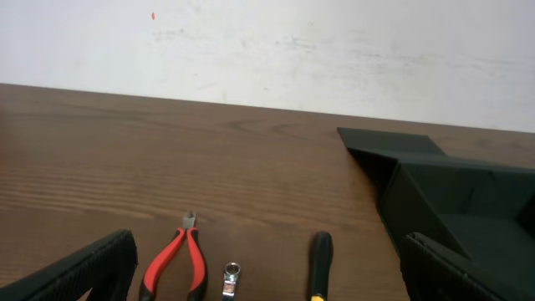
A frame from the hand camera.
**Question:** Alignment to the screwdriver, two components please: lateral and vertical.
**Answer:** 5.5 cm right and 14.4 cm down

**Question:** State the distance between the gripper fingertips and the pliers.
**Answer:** 21.7 cm

